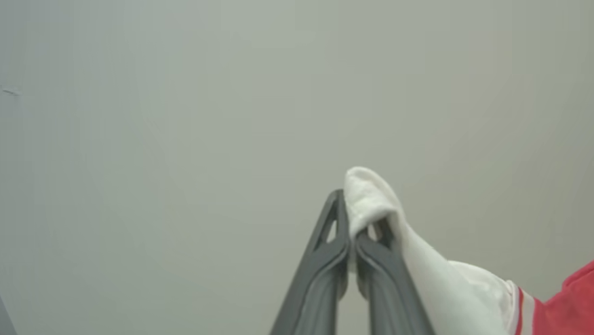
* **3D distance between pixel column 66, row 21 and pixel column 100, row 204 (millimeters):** 253
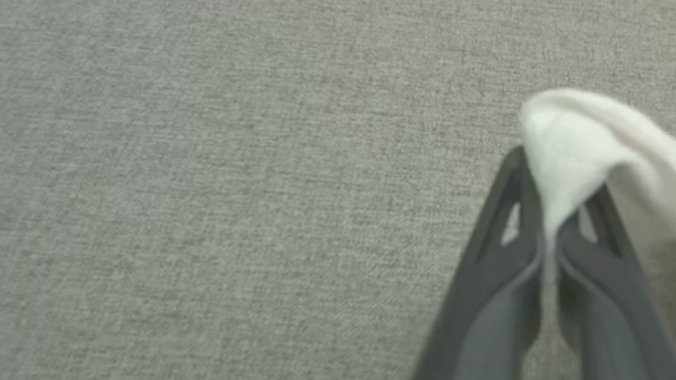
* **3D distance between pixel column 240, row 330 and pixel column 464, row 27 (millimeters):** 116
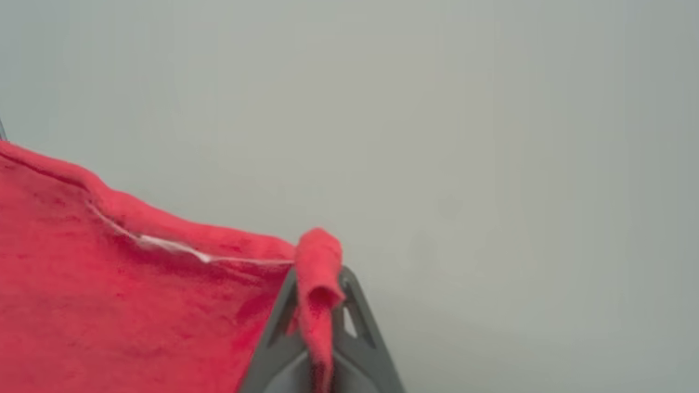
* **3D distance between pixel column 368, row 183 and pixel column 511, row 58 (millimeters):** 181
